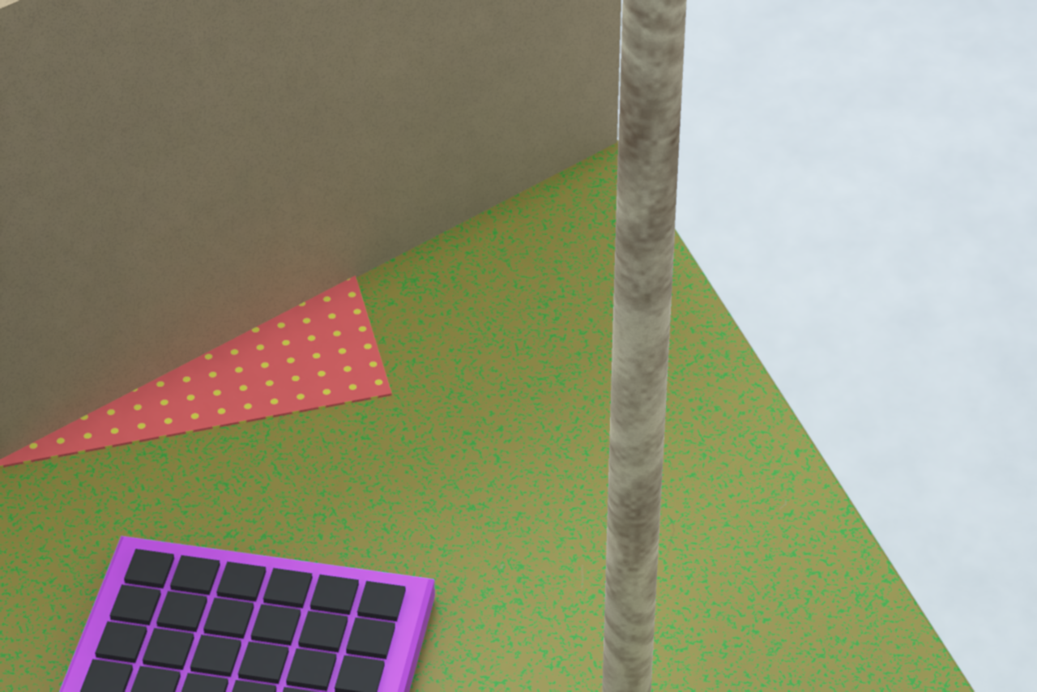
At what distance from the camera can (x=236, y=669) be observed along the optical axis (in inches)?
37.31

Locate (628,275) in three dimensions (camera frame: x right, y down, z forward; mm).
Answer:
(31, -20, 686)

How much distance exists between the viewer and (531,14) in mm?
1102

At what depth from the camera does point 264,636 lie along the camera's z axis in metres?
0.956

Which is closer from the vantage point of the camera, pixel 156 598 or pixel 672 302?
pixel 156 598

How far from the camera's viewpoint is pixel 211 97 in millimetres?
1004

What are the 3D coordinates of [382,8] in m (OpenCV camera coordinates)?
(-0.057, -0.142, 1.038)

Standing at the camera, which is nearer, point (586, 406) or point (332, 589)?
point (332, 589)

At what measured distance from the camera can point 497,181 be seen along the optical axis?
1.153 metres

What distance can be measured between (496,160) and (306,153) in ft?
0.385

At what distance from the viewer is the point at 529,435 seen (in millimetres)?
1055

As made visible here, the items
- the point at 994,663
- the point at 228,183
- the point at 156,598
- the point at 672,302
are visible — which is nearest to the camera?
the point at 156,598

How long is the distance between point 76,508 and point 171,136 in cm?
16.1

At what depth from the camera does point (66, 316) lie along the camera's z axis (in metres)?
1.022

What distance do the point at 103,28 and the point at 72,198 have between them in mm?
77

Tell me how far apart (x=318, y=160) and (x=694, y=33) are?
59.78 inches

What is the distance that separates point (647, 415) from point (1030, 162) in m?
1.741

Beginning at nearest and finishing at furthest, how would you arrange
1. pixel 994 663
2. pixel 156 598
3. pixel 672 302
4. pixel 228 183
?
pixel 156 598
pixel 228 183
pixel 672 302
pixel 994 663

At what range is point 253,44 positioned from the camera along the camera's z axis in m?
1.002

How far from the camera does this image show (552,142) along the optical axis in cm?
116.3

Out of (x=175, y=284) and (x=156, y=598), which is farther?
(x=175, y=284)

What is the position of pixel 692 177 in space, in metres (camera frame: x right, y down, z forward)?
(0.168, -0.162, 2.378)

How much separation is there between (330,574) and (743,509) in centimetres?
17.5
